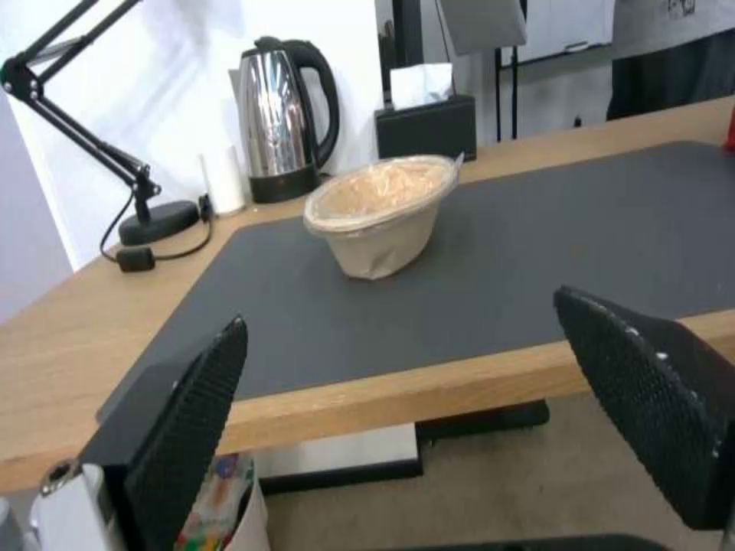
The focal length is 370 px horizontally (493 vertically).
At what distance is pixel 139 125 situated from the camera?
859 millimetres

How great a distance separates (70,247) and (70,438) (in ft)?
2.979

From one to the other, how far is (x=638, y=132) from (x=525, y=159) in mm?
239

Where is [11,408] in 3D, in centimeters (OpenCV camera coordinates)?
(-29.1, 7.8, 30.1)

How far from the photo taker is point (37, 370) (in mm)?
349

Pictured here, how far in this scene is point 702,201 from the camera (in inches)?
15.41

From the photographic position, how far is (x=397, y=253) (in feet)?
1.178

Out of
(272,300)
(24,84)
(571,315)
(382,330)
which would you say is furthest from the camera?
(24,84)

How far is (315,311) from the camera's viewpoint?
0.344 metres

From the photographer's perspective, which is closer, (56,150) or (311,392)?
(311,392)

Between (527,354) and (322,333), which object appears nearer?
(527,354)

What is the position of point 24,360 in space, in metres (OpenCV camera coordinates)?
(-0.346, 0.060, 0.370)

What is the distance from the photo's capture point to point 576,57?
3.012 m

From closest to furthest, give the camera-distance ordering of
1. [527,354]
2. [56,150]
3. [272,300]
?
[527,354] < [272,300] < [56,150]

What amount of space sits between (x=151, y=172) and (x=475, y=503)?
3.687 feet

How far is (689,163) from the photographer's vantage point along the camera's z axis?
1.650ft

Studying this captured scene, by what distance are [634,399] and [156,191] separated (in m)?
0.780

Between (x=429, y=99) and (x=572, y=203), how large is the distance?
0.387m

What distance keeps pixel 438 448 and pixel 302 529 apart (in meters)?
0.490

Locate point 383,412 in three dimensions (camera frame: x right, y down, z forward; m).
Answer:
(0.010, 0.063, 0.236)

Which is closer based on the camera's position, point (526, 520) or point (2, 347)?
point (2, 347)

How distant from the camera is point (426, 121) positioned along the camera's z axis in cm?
72.4

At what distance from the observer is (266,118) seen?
2.299ft
